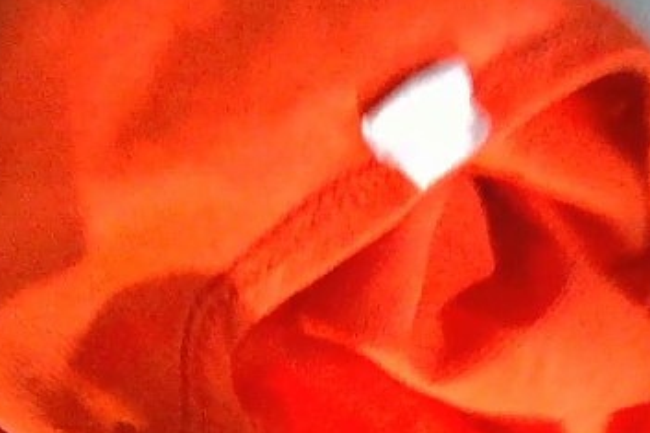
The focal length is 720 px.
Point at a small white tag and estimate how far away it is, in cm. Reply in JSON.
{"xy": [428, 124], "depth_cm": 12.9}
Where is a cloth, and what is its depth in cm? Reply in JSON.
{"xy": [116, 271], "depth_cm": 11.7}
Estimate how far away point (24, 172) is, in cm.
11.3
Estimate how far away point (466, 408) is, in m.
0.160
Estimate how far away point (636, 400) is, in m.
0.191
